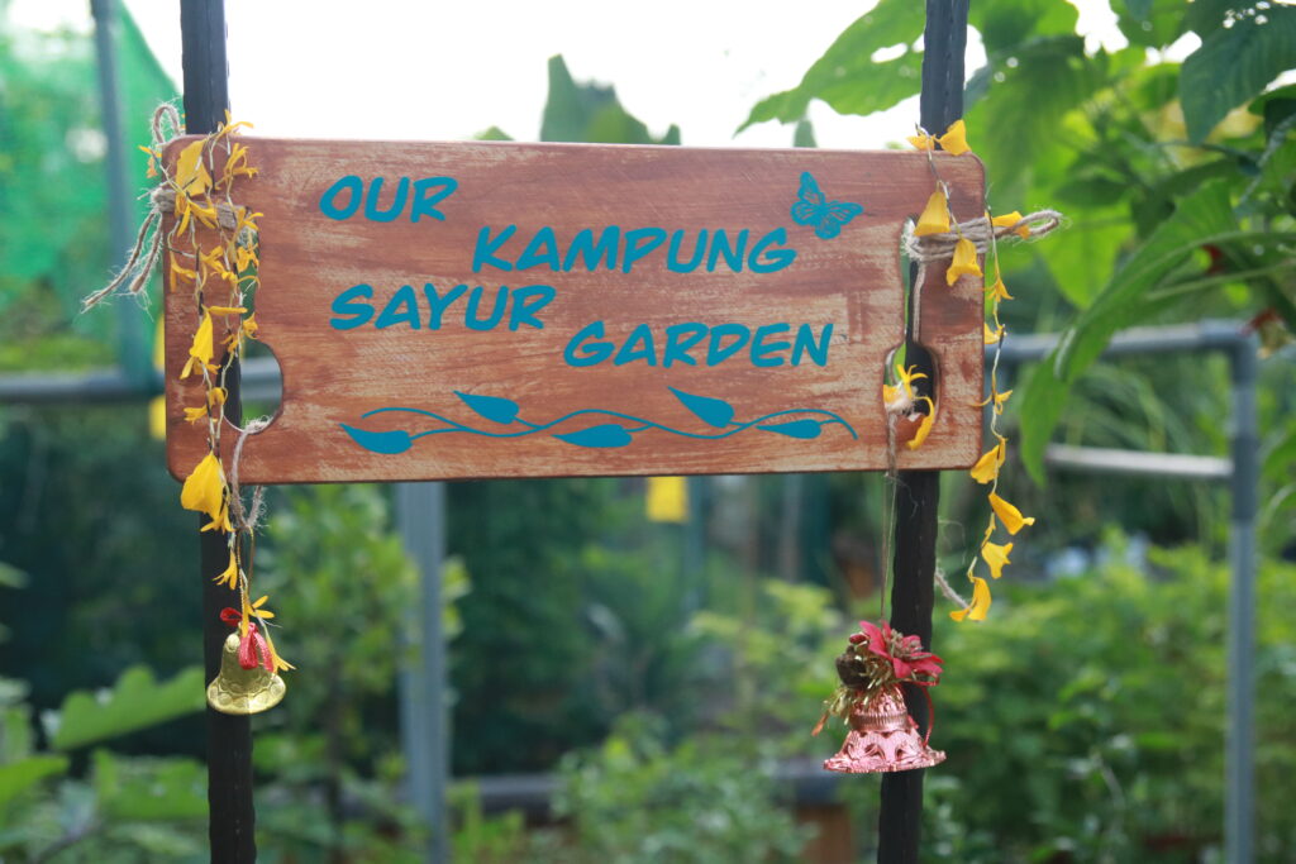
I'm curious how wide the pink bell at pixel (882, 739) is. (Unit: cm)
6

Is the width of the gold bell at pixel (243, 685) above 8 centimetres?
no

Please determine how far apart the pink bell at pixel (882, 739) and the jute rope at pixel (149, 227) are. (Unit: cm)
56

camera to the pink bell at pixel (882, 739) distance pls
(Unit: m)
1.01

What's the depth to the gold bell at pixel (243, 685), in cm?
97

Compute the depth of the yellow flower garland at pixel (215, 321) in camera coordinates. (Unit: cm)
95

